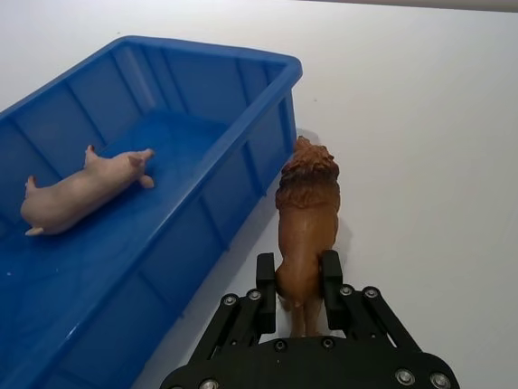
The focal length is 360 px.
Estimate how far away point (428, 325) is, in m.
0.186
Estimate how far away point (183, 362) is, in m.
0.185
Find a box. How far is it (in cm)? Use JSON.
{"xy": [244, 162], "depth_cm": 21.9}
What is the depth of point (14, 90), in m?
0.436
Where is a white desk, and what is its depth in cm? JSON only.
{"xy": [453, 91], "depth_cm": 31.9}
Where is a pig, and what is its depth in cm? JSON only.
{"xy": [82, 199], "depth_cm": 24.9}
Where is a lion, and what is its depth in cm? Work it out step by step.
Pixel: (306, 218)
Edges: (278, 236), (336, 236)
Apparent span = 336 − 278 = 58 px
Real span ≈ 2.8 cm
Distance = focal length × real span / apparent span = 360 × 2.8 / 58 = 17.4 cm
